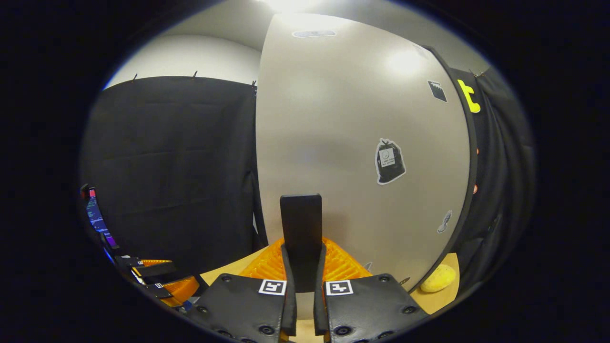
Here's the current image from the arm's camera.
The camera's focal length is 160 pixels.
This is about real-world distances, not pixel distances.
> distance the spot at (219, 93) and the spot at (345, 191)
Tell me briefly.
71.6 cm
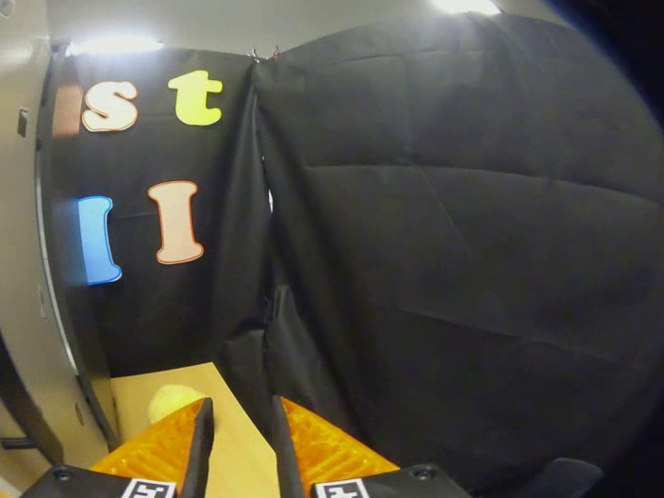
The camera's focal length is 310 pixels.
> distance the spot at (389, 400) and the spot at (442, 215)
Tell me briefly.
57.6 cm
